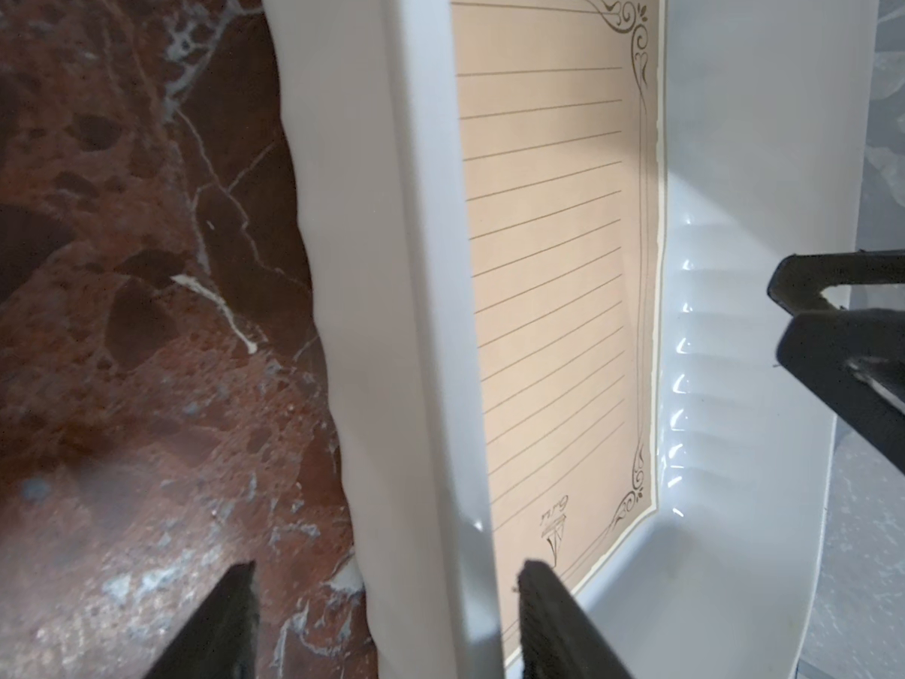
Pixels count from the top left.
[request] Project the fingertip-to-ruled paper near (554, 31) vector onto the approach axis: how long is it? Tell me briefly.
[reply] Something like 14.0 cm.
[request] Left or right of the claw is the ruled paper? Answer in a sentence.
[reply] For the ruled paper, it's right.
[request] In this camera frame, is the ruled paper above or below where the gripper is pointing, i.e. should it move up or down? Answer in a sentence.
[reply] Camera frame says up.
